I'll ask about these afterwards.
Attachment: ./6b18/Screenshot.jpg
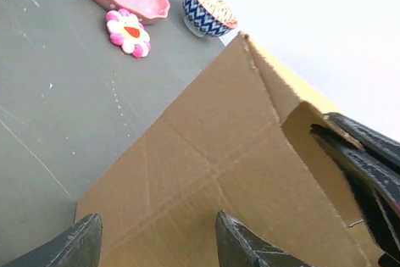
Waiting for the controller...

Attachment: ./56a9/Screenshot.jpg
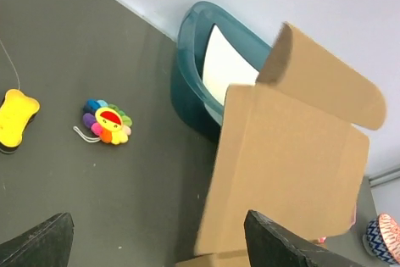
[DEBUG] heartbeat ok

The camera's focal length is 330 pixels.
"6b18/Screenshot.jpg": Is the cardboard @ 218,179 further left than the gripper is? No
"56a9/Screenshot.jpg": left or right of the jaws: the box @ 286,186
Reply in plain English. Compared with the jaws, the box @ 286,186 is off to the right.
